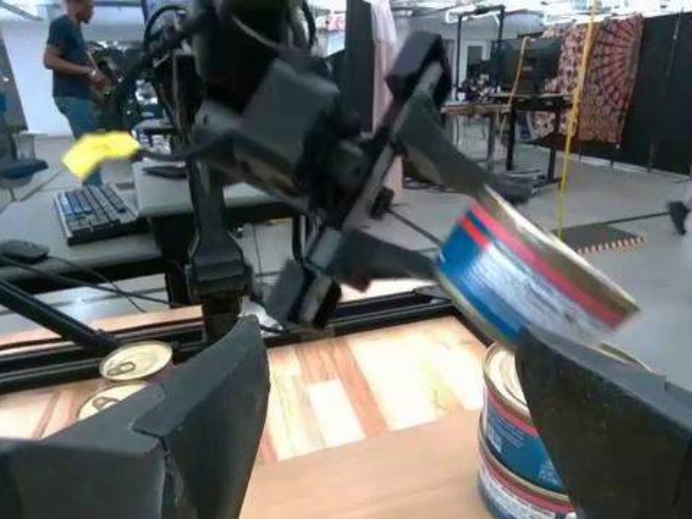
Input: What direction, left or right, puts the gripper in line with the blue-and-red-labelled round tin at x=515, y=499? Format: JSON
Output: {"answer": "right"}
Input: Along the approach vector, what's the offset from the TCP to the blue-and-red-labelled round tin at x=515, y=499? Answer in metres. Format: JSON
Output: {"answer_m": 0.080}
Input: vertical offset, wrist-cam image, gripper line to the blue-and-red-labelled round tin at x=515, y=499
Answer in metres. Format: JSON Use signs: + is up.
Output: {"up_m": -0.138}
